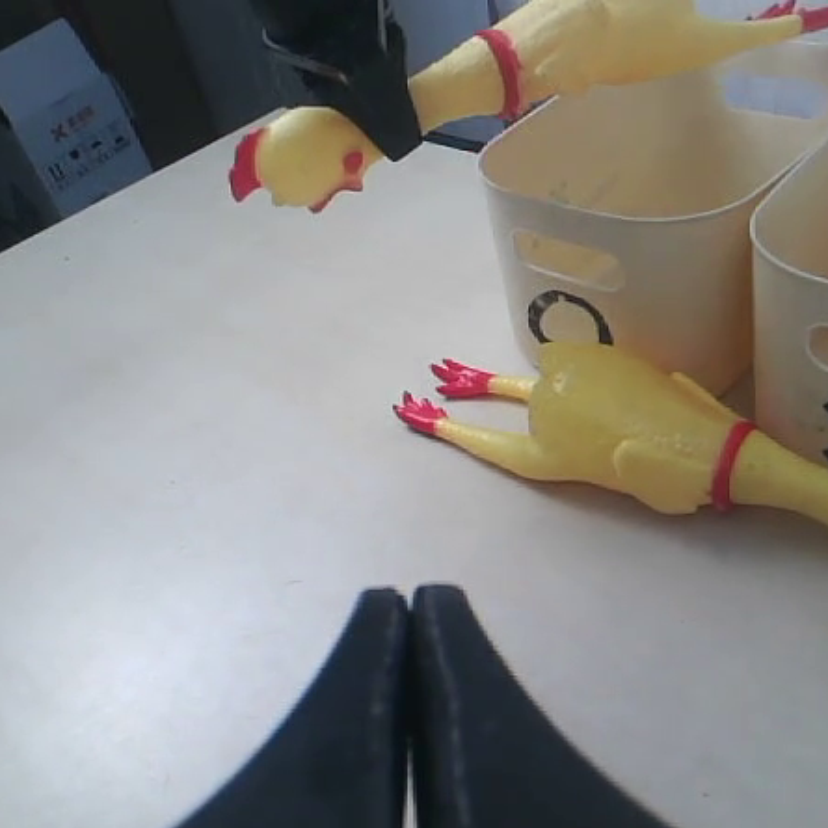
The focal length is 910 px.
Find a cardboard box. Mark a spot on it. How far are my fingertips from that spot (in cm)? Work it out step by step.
Where the fingertips would meet: at (406, 650), depth: about 12.0 cm
Cardboard box: at (62, 101), depth: about 167.4 cm
Ahead = object depth - fingertip depth = 167.4 - 12.0 = 155.4 cm
Right of the fingertips: about -63.0 cm
Down from the fingertips: about -58.6 cm
Straight-line distance = sqrt(ahead^2 + right^2 + down^2) = sqrt(155.4^2 + (-63.0)^2 + (-58.6)^2) = 177.6 cm
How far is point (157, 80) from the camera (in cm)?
196.7
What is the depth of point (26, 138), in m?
1.638
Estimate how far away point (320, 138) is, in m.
0.475
